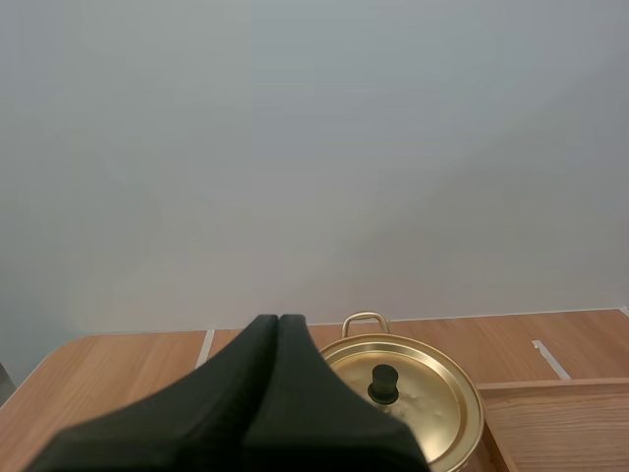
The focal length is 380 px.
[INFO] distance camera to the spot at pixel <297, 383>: 7.3 centimeters.
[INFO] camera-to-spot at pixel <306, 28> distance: 38.3 centimeters.
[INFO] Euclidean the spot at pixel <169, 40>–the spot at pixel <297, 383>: 41.5 centimeters.
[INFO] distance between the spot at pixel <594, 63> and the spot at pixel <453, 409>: 38.9 centimeters.
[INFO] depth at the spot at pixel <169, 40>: 38.7 centimeters.
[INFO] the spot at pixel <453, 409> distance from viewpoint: 33.6 centimeters.
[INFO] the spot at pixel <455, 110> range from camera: 42.6 centimeters.
